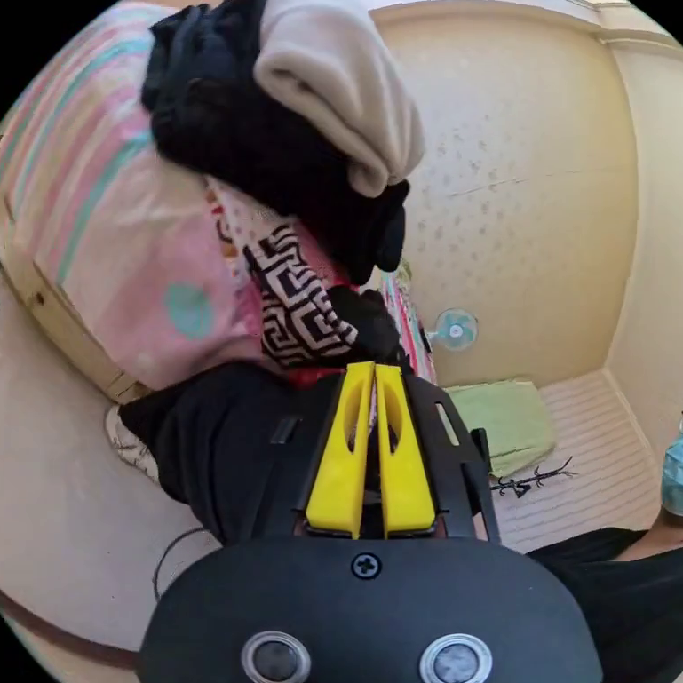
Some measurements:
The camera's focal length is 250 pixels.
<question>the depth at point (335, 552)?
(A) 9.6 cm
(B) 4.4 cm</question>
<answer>B</answer>
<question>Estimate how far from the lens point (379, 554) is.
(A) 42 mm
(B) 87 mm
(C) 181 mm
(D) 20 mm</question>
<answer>A</answer>
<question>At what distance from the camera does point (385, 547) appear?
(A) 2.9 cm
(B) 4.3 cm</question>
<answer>B</answer>
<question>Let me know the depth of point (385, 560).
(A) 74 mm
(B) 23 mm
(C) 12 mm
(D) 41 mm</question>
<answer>D</answer>
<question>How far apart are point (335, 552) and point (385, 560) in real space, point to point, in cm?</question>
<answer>1.1 cm.</answer>
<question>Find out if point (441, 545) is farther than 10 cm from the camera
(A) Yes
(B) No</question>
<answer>B</answer>
